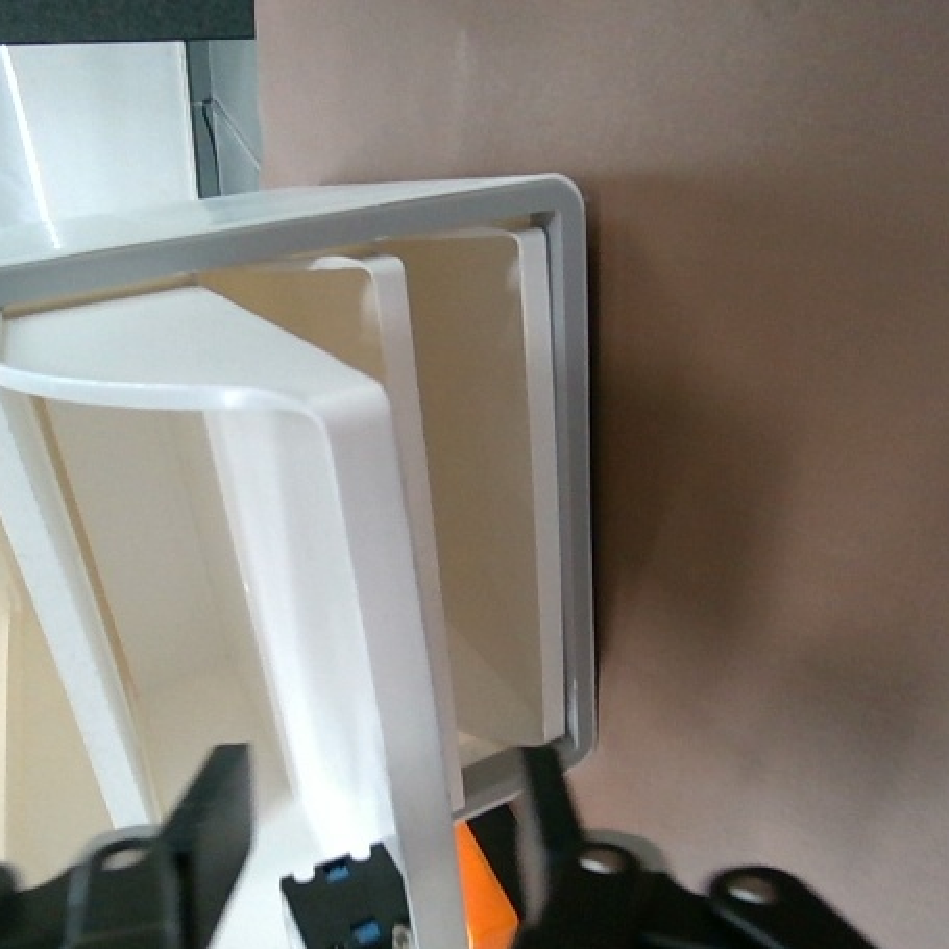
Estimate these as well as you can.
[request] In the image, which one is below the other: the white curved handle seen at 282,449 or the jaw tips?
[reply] the jaw tips
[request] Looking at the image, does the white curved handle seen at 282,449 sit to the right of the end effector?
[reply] no
